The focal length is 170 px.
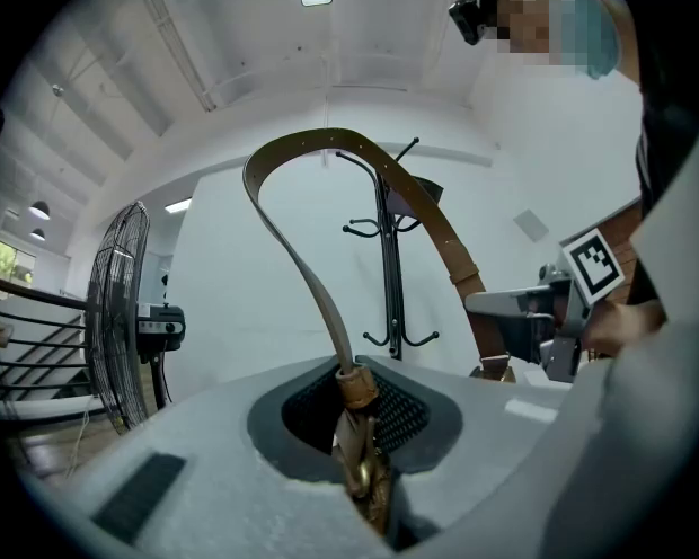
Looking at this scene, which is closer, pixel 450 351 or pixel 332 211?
pixel 450 351

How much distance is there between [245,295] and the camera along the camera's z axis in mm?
765

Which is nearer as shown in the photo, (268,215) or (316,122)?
(268,215)

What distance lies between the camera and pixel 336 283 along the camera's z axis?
2.528 ft

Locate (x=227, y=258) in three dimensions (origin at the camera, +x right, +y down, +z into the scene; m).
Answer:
(-0.673, -0.111, 0.816)

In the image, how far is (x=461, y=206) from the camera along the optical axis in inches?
34.02

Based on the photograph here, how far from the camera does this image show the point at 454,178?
91.7 cm

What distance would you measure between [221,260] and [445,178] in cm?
145.3

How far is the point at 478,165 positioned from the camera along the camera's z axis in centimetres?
95.8

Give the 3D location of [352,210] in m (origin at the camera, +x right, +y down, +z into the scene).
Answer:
(0.015, -0.368, 0.859)

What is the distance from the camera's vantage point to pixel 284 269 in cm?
79.2

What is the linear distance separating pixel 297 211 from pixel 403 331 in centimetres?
79.8

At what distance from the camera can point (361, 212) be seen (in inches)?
33.66

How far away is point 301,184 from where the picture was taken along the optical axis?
91.5 cm

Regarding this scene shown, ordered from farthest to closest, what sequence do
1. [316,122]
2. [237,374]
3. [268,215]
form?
[316,122], [268,215], [237,374]

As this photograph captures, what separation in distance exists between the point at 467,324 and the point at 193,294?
1.463 metres

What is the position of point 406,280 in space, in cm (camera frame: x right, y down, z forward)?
(26.5, 0.3, 76.9)

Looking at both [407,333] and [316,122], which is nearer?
[407,333]

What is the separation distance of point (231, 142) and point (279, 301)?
4.676 ft

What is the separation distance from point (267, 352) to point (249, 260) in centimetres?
46.5

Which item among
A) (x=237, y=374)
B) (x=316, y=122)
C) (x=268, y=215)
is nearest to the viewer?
(x=237, y=374)

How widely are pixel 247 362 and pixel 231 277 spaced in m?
0.433

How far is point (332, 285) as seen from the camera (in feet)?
2.521
